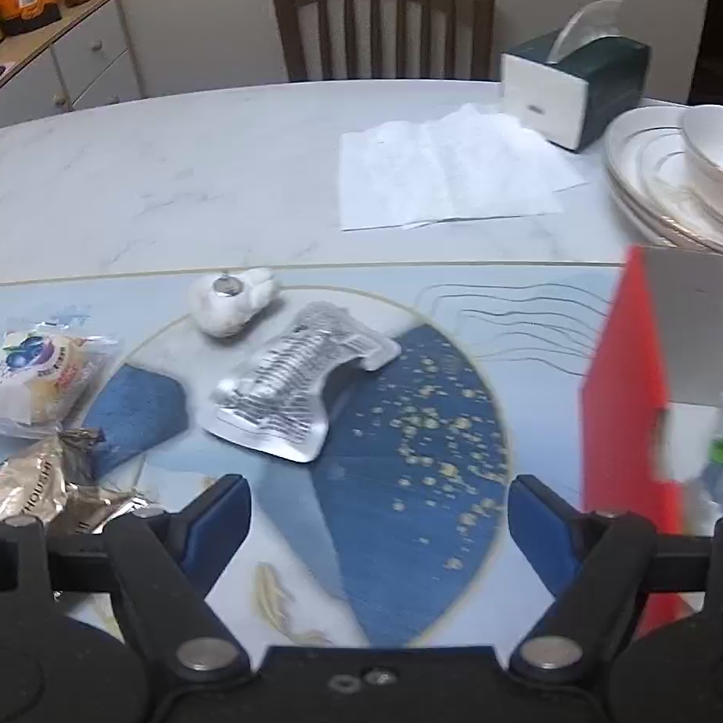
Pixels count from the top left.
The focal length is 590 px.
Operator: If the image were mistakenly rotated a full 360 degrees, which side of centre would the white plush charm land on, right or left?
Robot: Left.
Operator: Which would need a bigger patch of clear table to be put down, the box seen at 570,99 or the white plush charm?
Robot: The box.
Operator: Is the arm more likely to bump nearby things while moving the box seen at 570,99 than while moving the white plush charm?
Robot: Yes.
